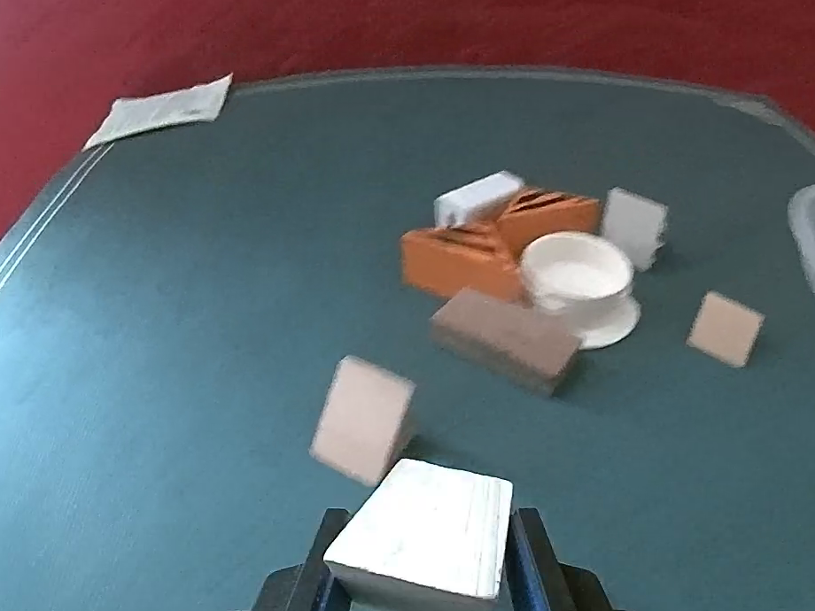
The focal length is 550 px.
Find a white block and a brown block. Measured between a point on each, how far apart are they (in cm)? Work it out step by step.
White block: pixel (421, 552), depth ≈ 9.5 cm
Brown block: pixel (523, 344), depth ≈ 22.3 cm
Offset across the image ≈ 5.8 cm
Depth offset = 22.3 - 9.5 = 12.8 cm
Distance = √(offset across the image² + depth offset²) = √(5.8² + 12.8²) = 14.1 cm
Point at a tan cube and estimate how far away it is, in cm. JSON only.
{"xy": [725, 328], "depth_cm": 23.5}
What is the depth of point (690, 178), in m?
0.362
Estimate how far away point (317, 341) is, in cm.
24.5
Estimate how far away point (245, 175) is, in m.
0.362
